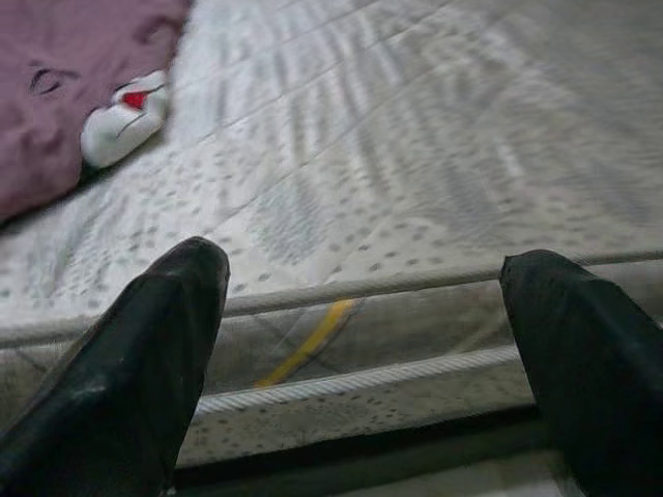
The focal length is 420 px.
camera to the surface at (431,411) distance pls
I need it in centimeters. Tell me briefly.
Depth: 41.3 cm.
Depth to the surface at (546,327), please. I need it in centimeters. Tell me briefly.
Depth: 8.3 cm.
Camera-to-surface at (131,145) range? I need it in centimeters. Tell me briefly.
37.6 cm, roughly.
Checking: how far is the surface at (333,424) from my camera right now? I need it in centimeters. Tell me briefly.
Roughly 37.9 cm.
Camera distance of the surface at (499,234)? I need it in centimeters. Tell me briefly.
I'd estimate 35.4 cm.
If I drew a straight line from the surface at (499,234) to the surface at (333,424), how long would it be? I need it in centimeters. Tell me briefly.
I get 22.1 cm.
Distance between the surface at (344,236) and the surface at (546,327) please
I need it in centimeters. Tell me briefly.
Roughly 25.9 cm.
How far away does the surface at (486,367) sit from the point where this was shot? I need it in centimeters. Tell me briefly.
I'd estimate 34.8 cm.
